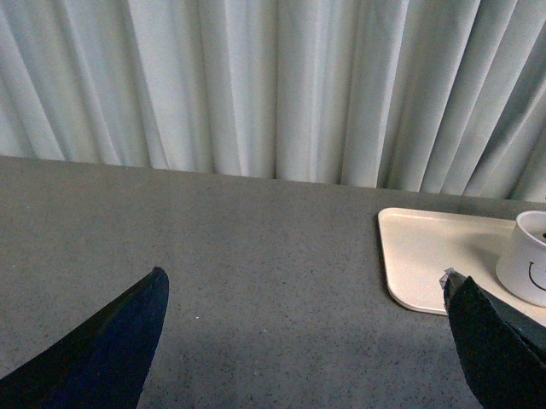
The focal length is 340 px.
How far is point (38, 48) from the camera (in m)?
0.628
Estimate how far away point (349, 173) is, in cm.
68.5
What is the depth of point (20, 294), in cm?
41.2
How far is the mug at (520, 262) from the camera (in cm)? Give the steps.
Physical size ≈ 10.4 cm
Opposite edges: (520, 214), (520, 297)
Size in the image = 297 − 214 = 83 px
Depth = focal length × physical size ÷ size in the image = 340 × 10.4 ÷ 83 = 42.6 cm
